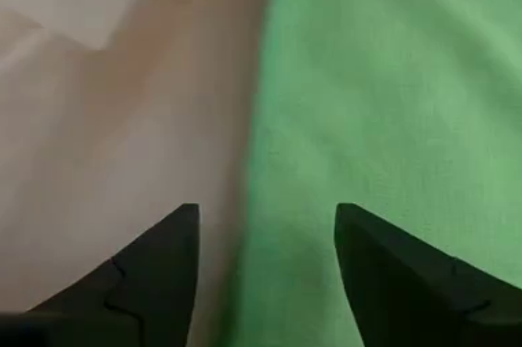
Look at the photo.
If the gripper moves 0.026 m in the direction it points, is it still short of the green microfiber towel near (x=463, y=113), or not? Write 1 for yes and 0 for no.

1

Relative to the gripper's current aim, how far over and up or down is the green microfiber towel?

Right by 0.069 m; up by 0.013 m.

